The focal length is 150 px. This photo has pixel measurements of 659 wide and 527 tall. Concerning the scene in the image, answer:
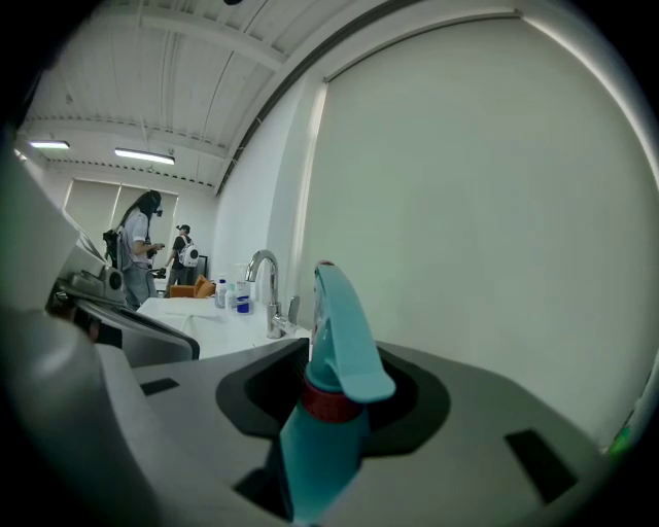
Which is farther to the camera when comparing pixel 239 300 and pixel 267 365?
pixel 239 300

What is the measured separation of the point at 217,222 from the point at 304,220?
251.1cm

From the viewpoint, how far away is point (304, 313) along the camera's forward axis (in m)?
0.745

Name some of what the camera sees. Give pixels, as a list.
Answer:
- spray bottle (332,412)

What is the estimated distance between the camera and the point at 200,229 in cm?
307.5

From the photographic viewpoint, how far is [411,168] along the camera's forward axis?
43.5 centimetres

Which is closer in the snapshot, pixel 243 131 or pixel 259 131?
pixel 259 131

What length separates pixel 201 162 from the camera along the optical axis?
2.205 metres

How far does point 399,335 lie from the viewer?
0.431 meters

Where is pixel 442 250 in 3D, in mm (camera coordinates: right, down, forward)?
(298, -35, 370)

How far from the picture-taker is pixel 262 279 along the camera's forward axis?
0.675 meters

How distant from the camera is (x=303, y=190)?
2.641 ft

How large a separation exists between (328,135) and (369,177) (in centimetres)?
47.2

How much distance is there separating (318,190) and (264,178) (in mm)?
382

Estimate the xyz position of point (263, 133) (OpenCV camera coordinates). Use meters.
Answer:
(-0.659, -1.245, 1.160)

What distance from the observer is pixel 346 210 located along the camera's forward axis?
0.612 meters

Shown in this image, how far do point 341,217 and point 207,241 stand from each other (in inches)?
159.07

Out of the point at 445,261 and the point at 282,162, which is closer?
the point at 445,261
